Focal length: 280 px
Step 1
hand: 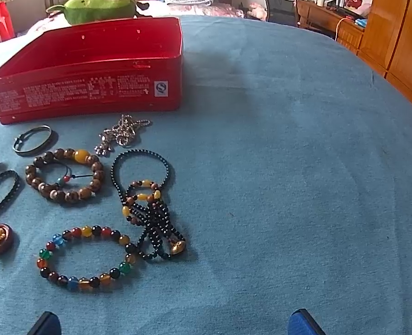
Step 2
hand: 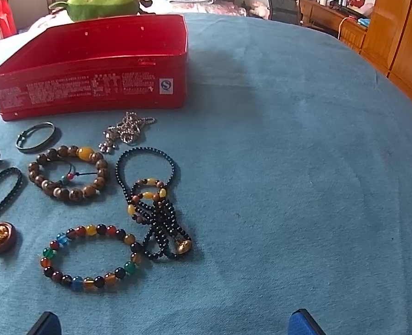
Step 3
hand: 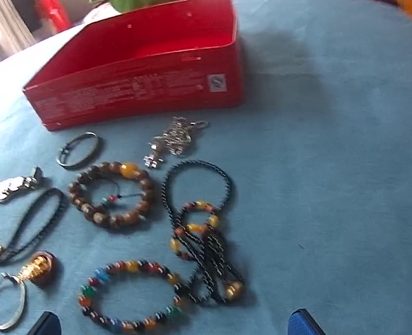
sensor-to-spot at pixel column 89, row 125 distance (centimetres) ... 30.9
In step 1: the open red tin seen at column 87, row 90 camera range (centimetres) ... 29.9
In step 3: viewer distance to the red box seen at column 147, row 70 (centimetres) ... 26.1
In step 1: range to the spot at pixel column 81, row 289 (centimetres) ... 16.7
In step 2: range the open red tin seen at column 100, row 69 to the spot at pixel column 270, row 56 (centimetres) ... 34.2
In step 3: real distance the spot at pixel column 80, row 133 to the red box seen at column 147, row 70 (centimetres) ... 11.0
